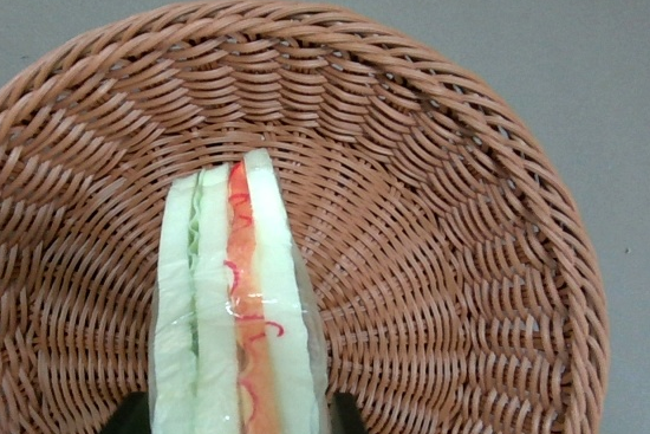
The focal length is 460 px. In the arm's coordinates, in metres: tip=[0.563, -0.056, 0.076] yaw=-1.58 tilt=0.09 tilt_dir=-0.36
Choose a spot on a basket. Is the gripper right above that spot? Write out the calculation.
Basket: pixel (437, 230)
Going straight down, the gripper lands at: (243, 412)
Gap right in the image ≈ 0.093 m
Gap up in the image ≈ 0.064 m
Image right, in the arm's axes = (cos(yaw), sin(yaw)) = (cos(-1.58), sin(-1.58)) = (-0.009, -1.000)
Image up, in the arm's axes = (-sin(yaw), cos(yaw)) = (1.000, -0.009)
Move = gap right · image right + gap up · image up = 0.093 · (-0.009, -1.000) + 0.064 · (1.000, -0.009) = (0.063, -0.094) m
New position = tip + move = (0.563, -0.056) + (0.063, -0.094) = (0.626, -0.150) m
Distance to move = √(0.063² + (-0.094)²) = 0.113 m
Lined up (within 0.02 m)? 0.113 ≥ 0.02, so no
